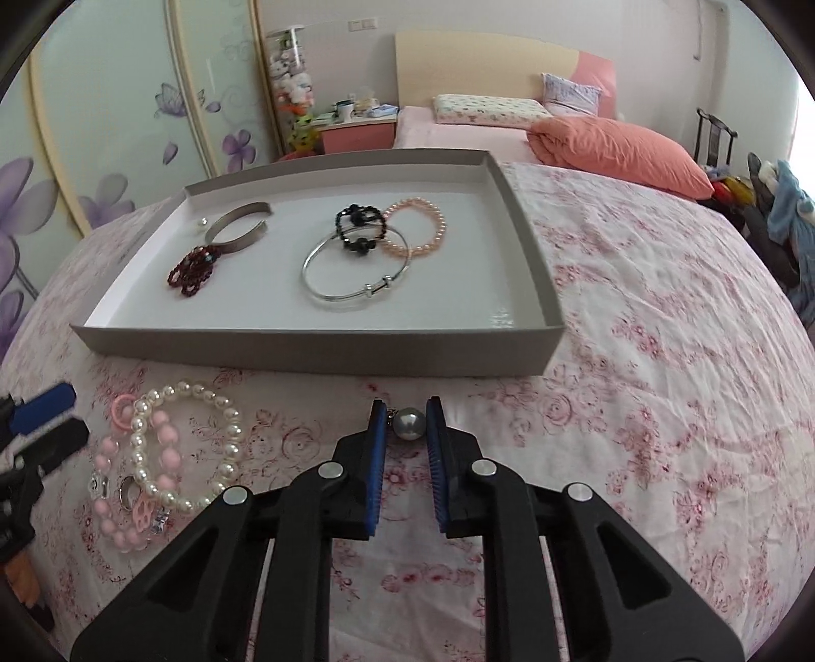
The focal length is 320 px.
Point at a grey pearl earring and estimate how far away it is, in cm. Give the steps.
Location: (408, 423)
Opposite edges: (408, 407), (408, 441)
Size in the image = 441 - 407 = 34 px
Physical size ~ 1.3 cm
Depth = focal length * physical size / size in the image = 320 * 1.3 / 34 = 12.2 cm
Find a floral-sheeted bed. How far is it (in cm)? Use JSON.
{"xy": [636, 356], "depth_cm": 13.6}
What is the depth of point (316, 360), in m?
0.129
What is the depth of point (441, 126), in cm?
131.8
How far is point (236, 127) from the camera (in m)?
1.286
